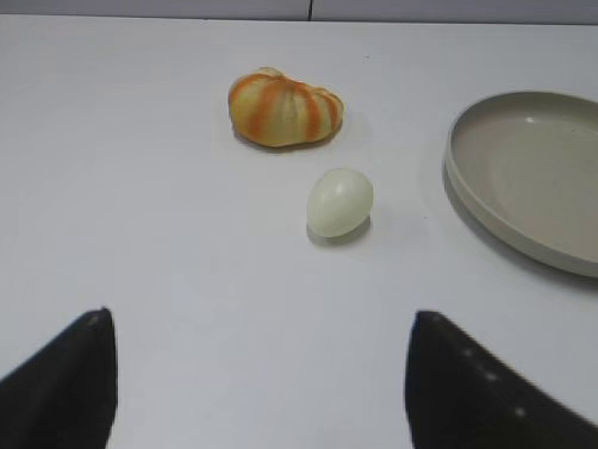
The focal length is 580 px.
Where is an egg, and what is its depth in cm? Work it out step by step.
Location: (338, 200)
Endpoints: (340, 168), (340, 235)
Apparent span = 235 - 168 = 67 px
Actual span ≈ 5.2 cm
Distance from the camera = focal length × actual span / apparent span = 580 × 5.2 / 67 = 45.0 cm
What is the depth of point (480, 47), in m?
0.666
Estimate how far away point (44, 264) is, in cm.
43.0
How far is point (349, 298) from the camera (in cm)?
41.8
